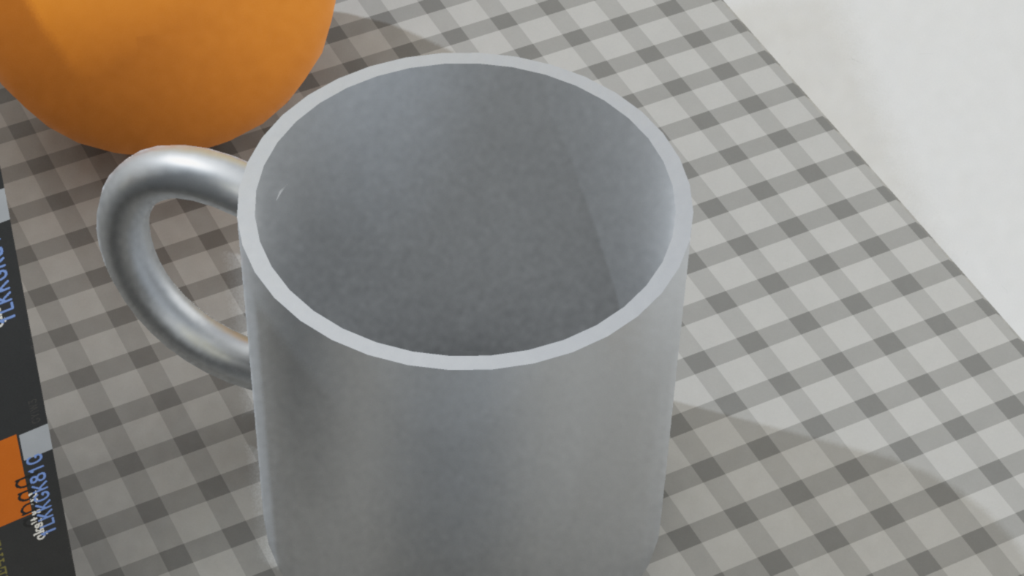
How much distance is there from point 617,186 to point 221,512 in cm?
10.2

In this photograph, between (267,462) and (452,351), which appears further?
(452,351)

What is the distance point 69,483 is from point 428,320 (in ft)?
0.257

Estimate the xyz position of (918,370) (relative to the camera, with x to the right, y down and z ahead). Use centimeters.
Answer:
(8.4, 1.7, 49.3)

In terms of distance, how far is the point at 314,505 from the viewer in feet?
1.383

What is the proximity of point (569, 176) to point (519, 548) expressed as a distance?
0.073 m

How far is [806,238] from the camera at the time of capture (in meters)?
0.519

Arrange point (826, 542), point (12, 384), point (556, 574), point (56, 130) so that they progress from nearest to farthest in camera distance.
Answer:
point (12, 384) < point (556, 574) < point (826, 542) < point (56, 130)

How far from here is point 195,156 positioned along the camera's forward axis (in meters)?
0.427

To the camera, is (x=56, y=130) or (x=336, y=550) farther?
(x=56, y=130)

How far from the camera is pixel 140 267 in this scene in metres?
0.453

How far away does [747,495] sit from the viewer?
469mm

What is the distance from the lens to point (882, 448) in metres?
0.478

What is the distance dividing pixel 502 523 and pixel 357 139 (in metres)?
0.078

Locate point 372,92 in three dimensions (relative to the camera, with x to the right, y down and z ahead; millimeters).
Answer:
(-25, -36, 432)

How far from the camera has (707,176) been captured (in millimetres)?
532

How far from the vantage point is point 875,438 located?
480mm
